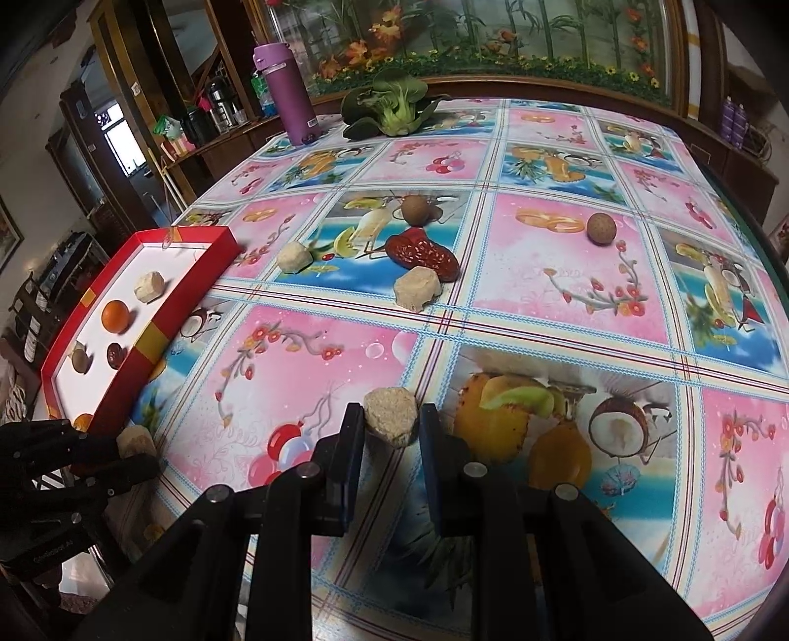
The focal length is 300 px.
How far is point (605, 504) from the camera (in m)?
0.083
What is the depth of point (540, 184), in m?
0.217
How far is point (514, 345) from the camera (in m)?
0.136
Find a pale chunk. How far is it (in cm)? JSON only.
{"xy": [417, 288], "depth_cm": 15.3}
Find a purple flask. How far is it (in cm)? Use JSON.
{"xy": [291, 89], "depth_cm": 36.7}
